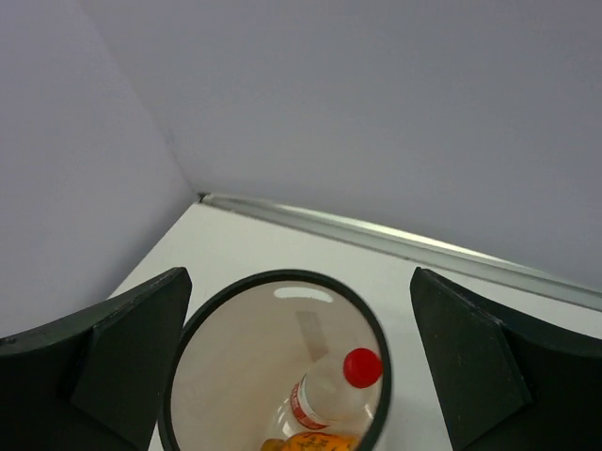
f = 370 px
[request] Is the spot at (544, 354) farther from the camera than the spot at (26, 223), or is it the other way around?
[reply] spot at (26, 223)
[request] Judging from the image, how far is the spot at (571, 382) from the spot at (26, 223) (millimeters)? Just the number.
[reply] 742
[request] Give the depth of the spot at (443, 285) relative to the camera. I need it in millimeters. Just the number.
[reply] 117
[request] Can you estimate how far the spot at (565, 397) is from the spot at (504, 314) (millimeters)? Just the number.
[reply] 34
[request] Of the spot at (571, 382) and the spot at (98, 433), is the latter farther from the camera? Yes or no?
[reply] Yes
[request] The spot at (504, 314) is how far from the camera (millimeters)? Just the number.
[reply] 93
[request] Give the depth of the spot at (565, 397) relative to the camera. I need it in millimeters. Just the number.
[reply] 60
